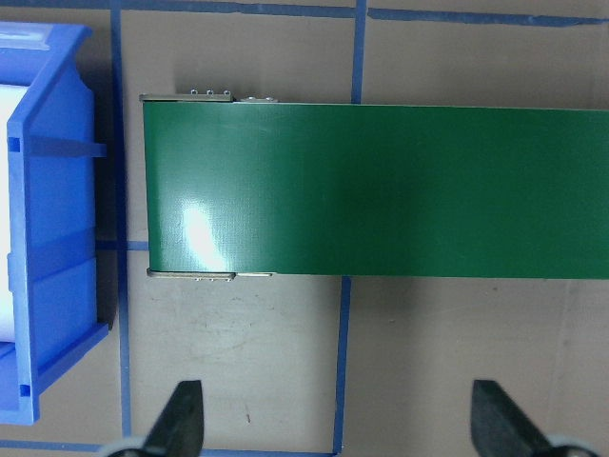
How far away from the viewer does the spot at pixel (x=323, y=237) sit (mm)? roughly 394 millimetres
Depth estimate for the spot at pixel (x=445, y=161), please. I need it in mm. roughly 384 millimetres
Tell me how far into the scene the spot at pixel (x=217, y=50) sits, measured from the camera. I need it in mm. roughly 436 millimetres
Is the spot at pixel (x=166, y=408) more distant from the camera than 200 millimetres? nope
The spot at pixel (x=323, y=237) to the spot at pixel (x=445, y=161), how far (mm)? roughly 126 millimetres
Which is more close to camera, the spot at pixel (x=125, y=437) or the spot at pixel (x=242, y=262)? the spot at pixel (x=242, y=262)
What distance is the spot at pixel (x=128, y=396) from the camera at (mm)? roughly 494 millimetres
